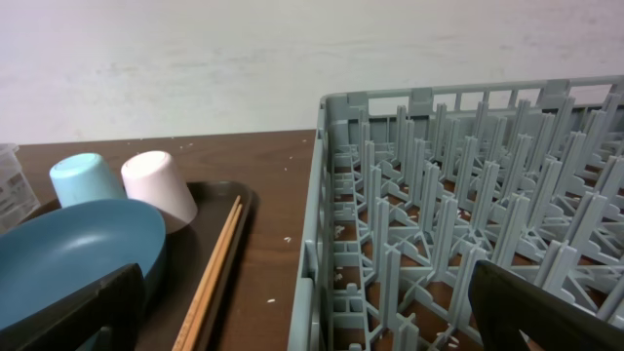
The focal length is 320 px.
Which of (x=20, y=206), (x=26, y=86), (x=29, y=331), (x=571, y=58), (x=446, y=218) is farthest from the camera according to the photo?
(x=26, y=86)

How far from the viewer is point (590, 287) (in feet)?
0.88

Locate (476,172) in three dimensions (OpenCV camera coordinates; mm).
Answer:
(221, -3, 416)

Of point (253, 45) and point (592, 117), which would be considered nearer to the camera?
point (592, 117)

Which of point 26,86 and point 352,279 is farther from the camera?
point 26,86

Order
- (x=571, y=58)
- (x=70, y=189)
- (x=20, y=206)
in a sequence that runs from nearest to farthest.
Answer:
(x=70, y=189)
(x=20, y=206)
(x=571, y=58)

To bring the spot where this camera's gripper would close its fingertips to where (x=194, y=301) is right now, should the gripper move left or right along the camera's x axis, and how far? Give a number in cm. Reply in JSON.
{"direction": "left", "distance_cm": 10.2}

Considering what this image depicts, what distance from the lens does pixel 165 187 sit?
361 millimetres

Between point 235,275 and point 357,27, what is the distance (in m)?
0.43

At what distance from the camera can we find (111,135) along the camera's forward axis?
26.21 inches

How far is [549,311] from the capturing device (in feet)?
0.21

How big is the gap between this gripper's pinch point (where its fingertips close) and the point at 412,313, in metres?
0.19

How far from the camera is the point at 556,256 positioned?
0.724ft

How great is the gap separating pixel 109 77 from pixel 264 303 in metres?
0.56

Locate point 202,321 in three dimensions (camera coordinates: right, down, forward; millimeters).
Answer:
(-91, 125, 268)

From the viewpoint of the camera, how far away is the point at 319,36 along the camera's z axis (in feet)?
1.76

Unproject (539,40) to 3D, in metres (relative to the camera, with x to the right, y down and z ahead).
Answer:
(0.374, -0.217, 0.508)

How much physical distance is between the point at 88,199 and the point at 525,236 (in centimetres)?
48.3

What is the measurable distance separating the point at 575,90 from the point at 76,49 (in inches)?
33.48

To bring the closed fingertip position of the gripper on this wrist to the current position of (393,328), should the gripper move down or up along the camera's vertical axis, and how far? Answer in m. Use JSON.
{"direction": "down", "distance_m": 0.085}

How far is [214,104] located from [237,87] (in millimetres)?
59

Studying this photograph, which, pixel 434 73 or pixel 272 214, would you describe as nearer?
pixel 272 214

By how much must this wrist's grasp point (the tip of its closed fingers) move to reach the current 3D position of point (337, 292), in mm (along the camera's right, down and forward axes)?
(26, 72, 190)

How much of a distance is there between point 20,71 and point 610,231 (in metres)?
0.95

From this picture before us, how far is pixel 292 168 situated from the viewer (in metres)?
0.49

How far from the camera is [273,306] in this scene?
281mm

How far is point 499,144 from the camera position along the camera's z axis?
42.4cm
